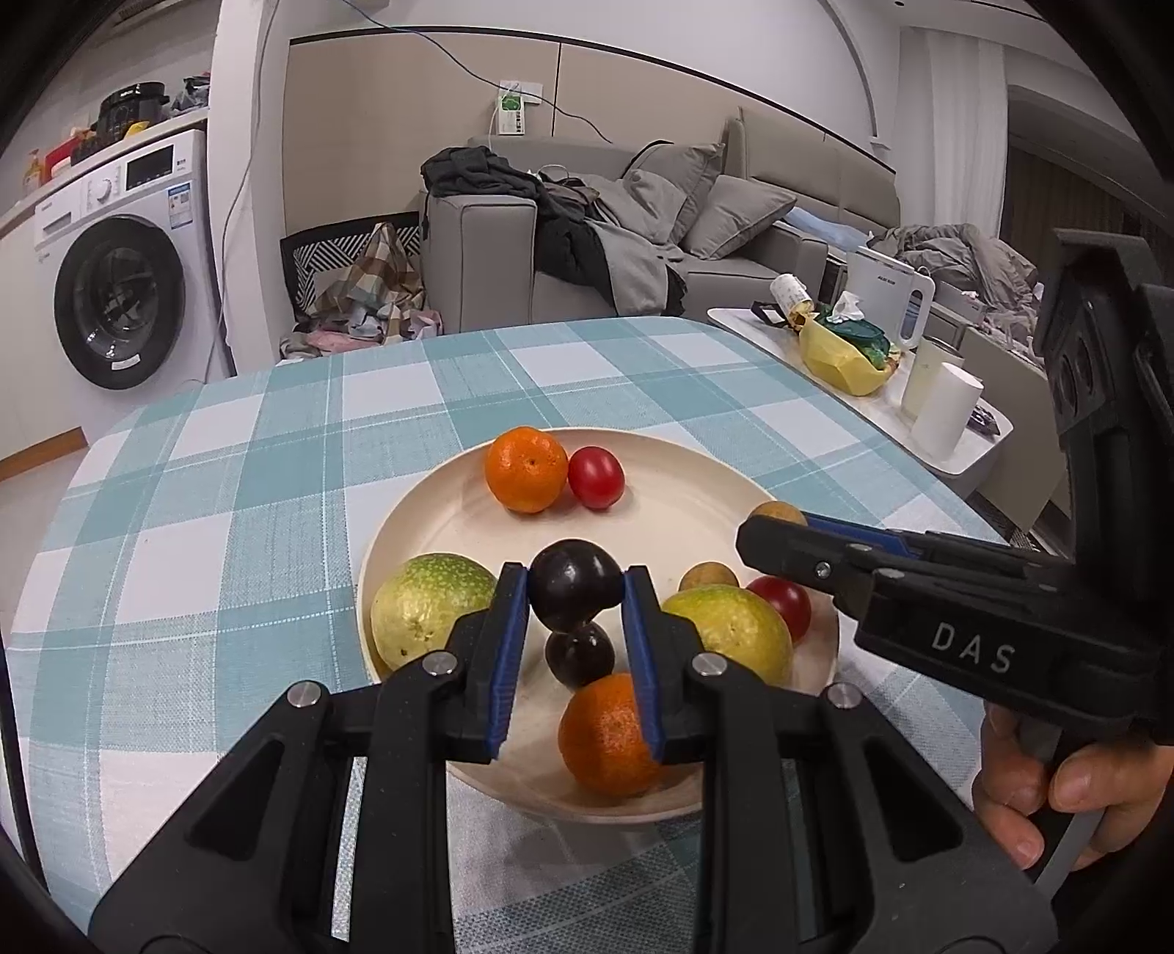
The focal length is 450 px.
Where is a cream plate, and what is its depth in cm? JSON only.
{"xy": [683, 529], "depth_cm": 25.7}
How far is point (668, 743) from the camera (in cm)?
6.4
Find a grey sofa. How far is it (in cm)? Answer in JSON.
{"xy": [722, 284], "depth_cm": 145.0}
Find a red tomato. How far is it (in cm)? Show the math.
Location: (596, 478)
Opposite edges: (572, 454), (617, 500)
Span in pixels = √((617 - 572)² + (500 - 454)²) = 64 px
Real span ≈ 3.7 cm
Distance from the camera = focal length × real span / span in pixels = 450 × 3.7 / 64 = 26.0 cm
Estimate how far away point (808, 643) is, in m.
0.179
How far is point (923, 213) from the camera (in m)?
2.320
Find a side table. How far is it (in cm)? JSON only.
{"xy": [947, 456], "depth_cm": 55.6}
